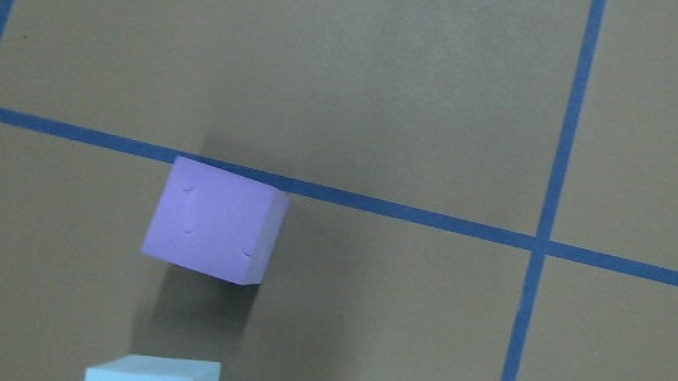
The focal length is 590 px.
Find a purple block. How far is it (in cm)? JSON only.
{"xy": [217, 219], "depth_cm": 34.2}
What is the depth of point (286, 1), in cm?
41.7
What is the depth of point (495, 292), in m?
0.406
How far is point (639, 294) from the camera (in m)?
0.410
